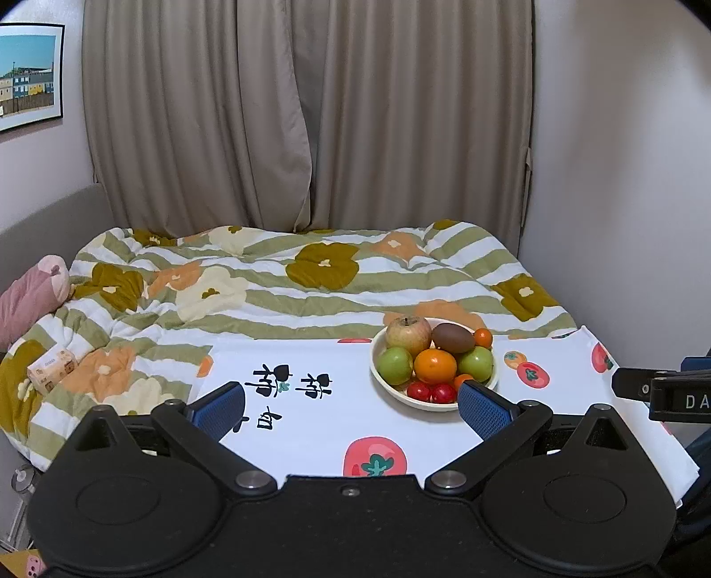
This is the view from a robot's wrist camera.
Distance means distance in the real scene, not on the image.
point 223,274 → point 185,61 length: 101.0 cm
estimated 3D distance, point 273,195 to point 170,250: 53.0 cm
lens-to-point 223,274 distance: 109.2 cm
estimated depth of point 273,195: 131.9 cm
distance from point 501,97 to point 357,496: 163.5 cm
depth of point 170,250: 132.1 cm
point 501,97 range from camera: 116.5 cm
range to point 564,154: 103.7 cm
